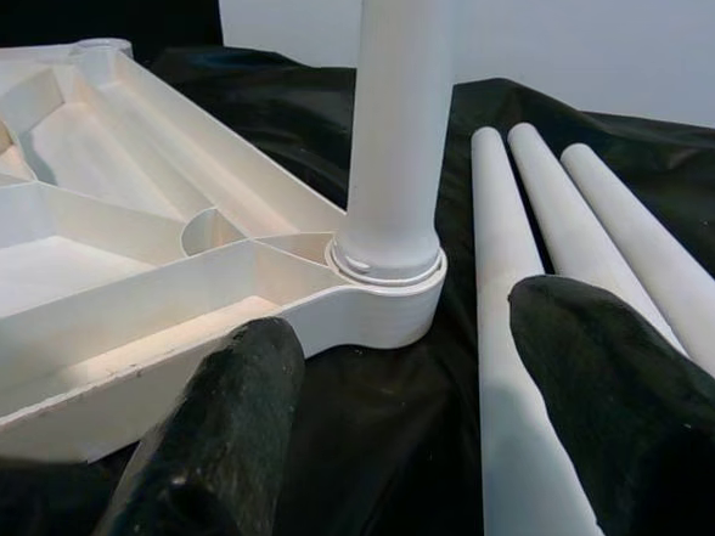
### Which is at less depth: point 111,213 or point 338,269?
point 338,269

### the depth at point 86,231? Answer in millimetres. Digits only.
231

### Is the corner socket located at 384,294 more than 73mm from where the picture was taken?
yep

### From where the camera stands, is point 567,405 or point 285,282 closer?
point 567,405

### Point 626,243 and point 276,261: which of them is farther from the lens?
point 626,243

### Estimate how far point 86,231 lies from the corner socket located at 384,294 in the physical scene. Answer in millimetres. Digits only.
150

